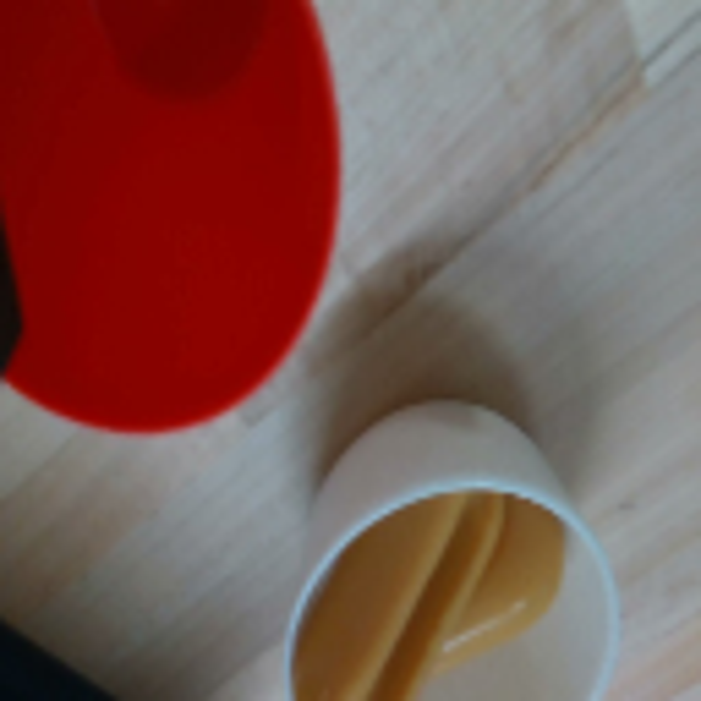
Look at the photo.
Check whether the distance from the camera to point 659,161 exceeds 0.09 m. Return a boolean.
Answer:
true
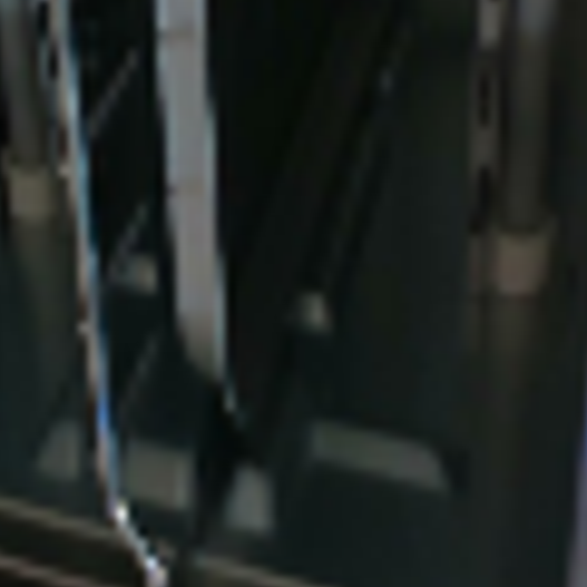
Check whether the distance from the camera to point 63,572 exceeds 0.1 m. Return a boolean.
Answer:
true
